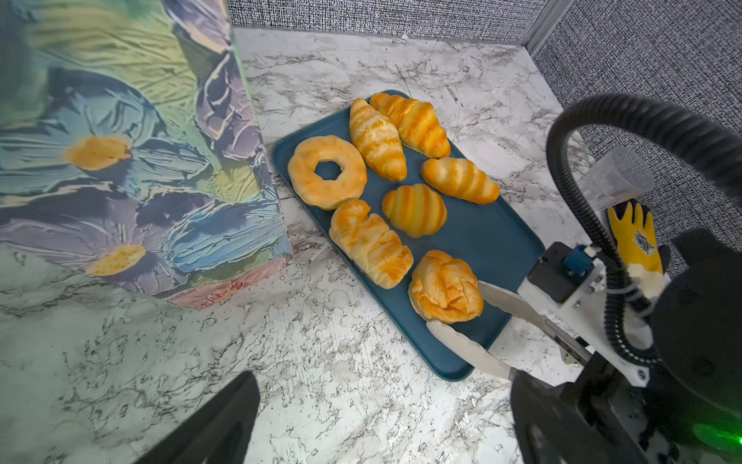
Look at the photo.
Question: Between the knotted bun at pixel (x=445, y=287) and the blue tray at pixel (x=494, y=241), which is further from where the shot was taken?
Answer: the blue tray

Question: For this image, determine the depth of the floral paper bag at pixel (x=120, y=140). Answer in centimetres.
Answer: 10.8 centimetres

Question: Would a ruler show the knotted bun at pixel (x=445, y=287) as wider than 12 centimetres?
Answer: no

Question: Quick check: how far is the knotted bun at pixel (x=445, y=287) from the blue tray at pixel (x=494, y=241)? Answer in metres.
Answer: 0.150 metres

